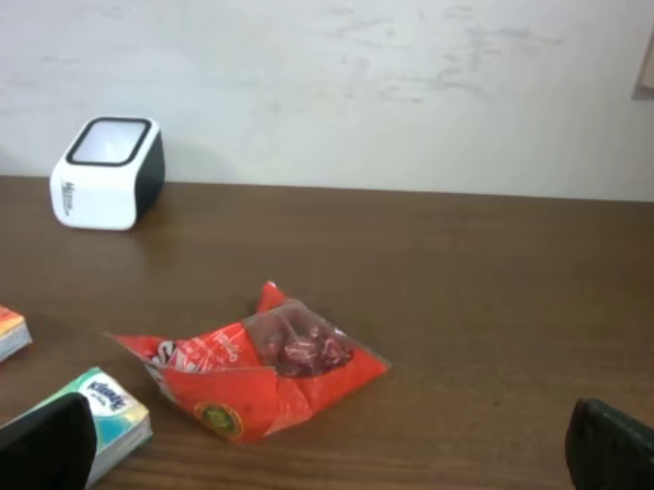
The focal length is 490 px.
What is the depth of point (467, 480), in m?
0.272
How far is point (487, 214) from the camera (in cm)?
57.8
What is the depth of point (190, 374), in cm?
27.3
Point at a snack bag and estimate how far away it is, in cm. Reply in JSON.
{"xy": [253, 374], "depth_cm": 27.5}
